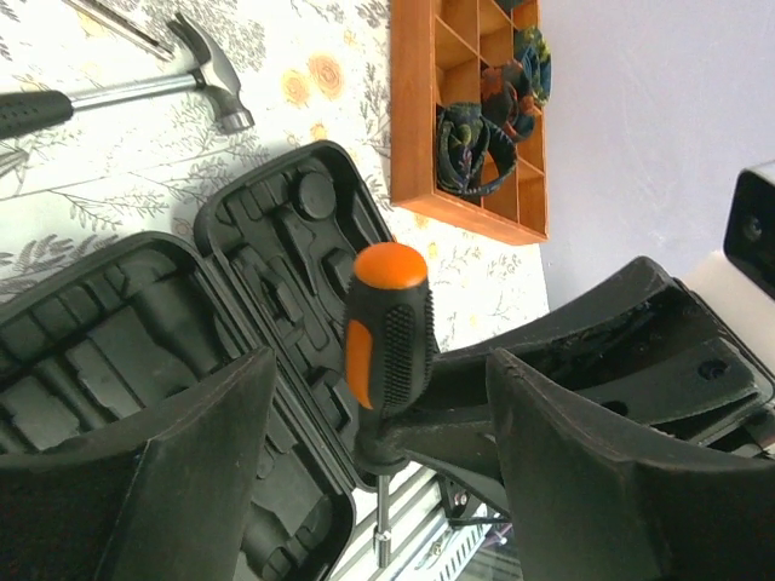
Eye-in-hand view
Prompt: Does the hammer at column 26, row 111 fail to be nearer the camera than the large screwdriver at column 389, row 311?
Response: yes

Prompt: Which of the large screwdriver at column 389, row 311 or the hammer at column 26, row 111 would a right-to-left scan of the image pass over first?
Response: the large screwdriver

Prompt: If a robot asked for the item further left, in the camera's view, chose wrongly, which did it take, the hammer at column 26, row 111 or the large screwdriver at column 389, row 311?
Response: the large screwdriver

